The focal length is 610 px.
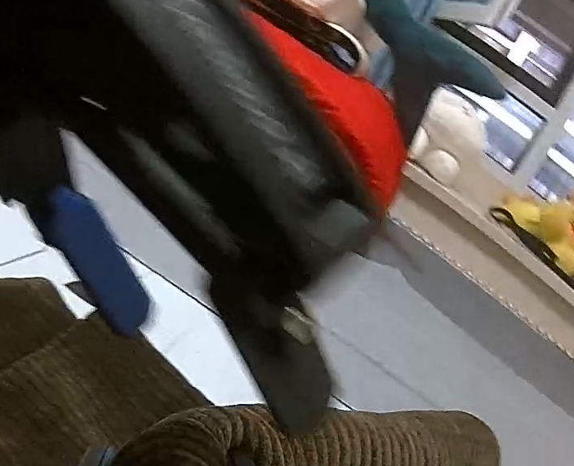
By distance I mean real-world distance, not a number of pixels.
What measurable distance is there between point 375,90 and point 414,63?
0.306 feet

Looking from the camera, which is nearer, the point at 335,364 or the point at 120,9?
the point at 120,9

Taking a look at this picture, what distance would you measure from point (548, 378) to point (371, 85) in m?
0.661

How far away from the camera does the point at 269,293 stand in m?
0.106

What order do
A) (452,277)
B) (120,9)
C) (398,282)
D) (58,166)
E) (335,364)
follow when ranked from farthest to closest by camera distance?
(452,277) → (398,282) → (335,364) → (58,166) → (120,9)

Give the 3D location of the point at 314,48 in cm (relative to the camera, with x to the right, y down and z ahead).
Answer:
(5.8, -32.9, 106.2)

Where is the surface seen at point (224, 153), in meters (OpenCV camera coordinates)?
(-0.009, -0.012, 0.088)

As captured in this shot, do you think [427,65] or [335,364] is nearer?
[335,364]

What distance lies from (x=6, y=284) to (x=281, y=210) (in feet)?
0.889

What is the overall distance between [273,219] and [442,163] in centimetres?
147.6

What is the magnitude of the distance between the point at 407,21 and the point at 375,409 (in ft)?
2.612

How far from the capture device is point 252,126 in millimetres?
90

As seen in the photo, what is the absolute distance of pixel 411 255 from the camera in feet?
4.197

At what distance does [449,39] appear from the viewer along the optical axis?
1094 mm

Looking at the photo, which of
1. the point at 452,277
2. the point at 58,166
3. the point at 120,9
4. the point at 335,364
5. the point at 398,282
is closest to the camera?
the point at 120,9

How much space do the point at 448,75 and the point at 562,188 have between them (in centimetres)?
139.1

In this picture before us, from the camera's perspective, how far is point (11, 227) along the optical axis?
49.7 centimetres

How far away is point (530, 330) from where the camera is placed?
1.378 m

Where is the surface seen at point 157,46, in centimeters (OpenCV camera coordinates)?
(-1.7, -2.6, 8.1)

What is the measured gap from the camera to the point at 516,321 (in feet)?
4.479

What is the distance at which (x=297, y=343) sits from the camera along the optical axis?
0.382 ft

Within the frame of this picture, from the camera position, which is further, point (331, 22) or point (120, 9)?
point (331, 22)

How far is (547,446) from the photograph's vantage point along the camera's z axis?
31.31 inches
